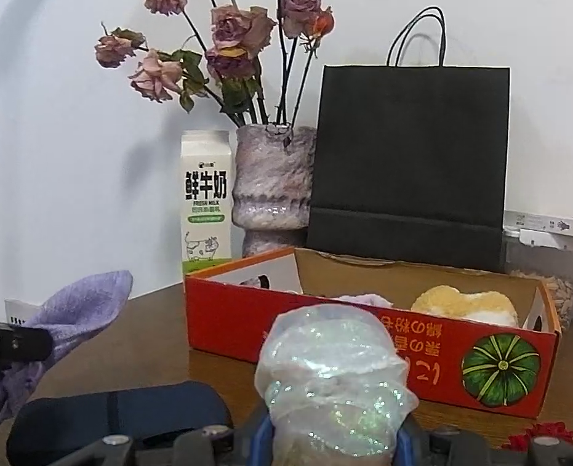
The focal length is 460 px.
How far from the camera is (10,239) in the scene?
1117 millimetres

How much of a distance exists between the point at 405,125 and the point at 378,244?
158 mm

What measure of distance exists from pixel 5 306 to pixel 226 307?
1.09m

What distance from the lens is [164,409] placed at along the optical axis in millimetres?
255

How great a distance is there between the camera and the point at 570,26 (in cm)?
54.2

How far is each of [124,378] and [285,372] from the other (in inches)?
11.15

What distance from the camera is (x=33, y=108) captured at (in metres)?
1.03

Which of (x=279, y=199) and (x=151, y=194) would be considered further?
(x=151, y=194)

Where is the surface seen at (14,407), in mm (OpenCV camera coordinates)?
(-158, 91, 214)

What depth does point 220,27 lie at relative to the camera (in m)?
0.54

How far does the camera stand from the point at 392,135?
56.9 cm

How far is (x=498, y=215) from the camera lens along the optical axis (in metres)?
0.51

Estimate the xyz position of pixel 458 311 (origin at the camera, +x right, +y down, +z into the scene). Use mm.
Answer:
(153, 67, 382)

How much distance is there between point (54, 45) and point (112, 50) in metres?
0.50

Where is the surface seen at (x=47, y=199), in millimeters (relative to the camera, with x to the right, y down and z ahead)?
(-596, -102, 1030)

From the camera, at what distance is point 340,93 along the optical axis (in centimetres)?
59.8

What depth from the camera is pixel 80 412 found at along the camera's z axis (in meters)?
0.24

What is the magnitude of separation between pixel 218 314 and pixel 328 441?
0.31 meters

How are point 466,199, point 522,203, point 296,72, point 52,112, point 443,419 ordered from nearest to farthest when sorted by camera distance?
1. point 443,419
2. point 466,199
3. point 522,203
4. point 296,72
5. point 52,112

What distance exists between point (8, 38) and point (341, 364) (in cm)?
142.5

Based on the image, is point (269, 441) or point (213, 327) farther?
point (213, 327)

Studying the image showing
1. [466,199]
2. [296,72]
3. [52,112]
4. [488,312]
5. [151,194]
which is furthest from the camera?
[52,112]
